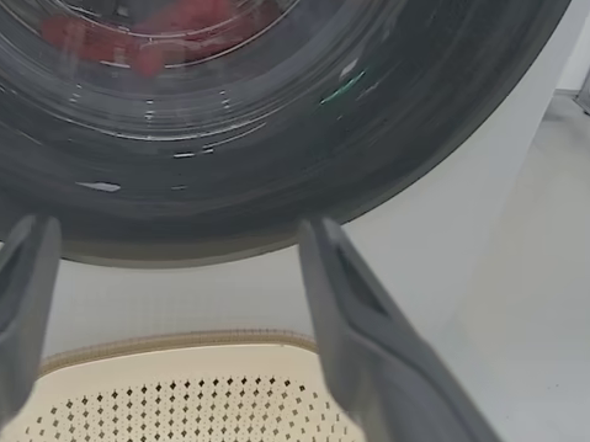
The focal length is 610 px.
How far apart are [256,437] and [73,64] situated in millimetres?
348

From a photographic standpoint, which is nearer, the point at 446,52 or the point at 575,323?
the point at 446,52

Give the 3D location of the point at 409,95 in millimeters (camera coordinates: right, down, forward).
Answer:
(69, -76, 370)

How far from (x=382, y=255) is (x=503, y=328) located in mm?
314

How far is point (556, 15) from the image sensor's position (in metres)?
0.345

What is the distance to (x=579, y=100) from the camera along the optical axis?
3.861 ft

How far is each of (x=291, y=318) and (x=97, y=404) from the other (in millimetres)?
175

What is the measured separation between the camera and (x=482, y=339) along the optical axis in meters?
0.734

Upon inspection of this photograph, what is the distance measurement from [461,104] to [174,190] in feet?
0.601

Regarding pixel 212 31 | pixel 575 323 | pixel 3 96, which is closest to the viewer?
pixel 3 96

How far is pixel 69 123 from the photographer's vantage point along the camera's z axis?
363 millimetres

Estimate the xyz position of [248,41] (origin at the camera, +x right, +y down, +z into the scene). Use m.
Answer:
(-0.032, -0.131, 0.431)

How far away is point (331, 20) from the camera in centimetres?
37.9

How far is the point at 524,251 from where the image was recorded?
872mm

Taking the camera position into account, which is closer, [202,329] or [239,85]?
[239,85]

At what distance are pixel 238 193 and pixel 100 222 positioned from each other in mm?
91

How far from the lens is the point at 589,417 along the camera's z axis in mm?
684

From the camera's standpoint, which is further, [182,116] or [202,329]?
[202,329]

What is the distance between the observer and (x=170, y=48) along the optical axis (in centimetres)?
43.8

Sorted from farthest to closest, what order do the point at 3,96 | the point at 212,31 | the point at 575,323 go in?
the point at 575,323 > the point at 212,31 > the point at 3,96

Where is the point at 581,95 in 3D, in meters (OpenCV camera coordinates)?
(0.525, -0.233, 1.169)

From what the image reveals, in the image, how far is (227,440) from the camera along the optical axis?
1.760ft

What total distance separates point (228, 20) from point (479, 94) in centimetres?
18.3
